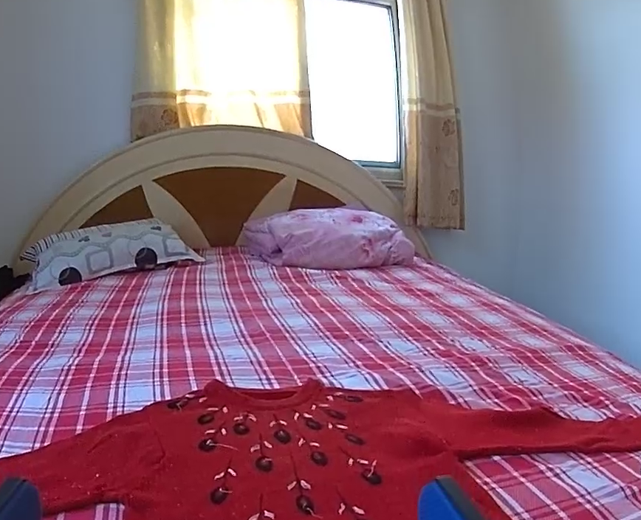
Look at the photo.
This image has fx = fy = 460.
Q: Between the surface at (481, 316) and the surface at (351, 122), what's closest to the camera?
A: The surface at (481, 316) is closest.
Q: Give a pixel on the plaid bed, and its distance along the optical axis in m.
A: (314, 321), 0.98 metres
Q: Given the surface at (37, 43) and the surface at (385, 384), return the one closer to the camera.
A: The surface at (385, 384), by the look of it.
